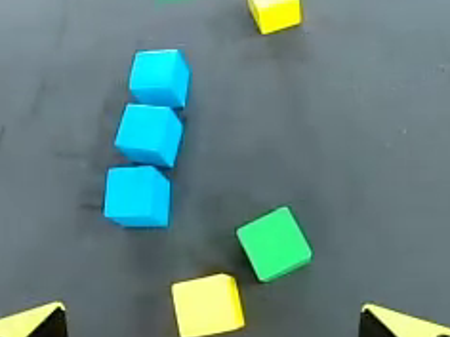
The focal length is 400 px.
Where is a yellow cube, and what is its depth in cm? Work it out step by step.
Pixel: (206, 303)
Endpoints: (177, 311), (239, 300)
Size in the image = sqrt((239 - 177)^2 + (311 - 300)^2) = 63 px
Real size ≈ 3.3 cm
Distance from the camera = focal length * real size / size in the image = 400 * 3.3 / 63 = 21.0 cm
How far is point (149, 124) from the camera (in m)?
0.243
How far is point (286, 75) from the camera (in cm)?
26.6
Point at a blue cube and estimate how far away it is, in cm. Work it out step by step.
Pixel: (161, 71)
Endpoints: (130, 79), (189, 79)
Size in the image = 189 - 130 = 59 px
Real size ≈ 4.0 cm
Distance from the camera = focal length * real size / size in the image = 400 * 4.0 / 59 = 27.1 cm
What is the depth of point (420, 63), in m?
0.247
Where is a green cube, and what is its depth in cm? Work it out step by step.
Pixel: (275, 246)
Endpoints: (261, 217), (289, 273)
Size in the image = sqrt((289 - 261)^2 + (273 - 217)^2) = 63 px
Real size ≈ 3.3 cm
Distance from the camera = focal length * real size / size in the image = 400 * 3.3 / 63 = 21.0 cm
